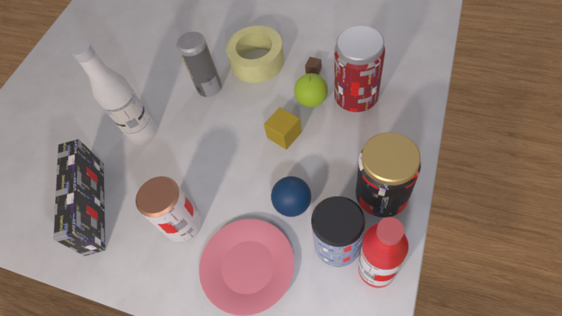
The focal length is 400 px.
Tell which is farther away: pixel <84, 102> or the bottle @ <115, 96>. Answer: pixel <84, 102>
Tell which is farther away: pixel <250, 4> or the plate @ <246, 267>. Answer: pixel <250, 4>
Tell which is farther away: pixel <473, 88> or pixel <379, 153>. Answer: pixel <473, 88>
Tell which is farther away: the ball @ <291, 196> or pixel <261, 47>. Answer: pixel <261, 47>
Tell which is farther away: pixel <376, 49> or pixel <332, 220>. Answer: pixel <376, 49>
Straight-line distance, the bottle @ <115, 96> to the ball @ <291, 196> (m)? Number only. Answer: 0.337
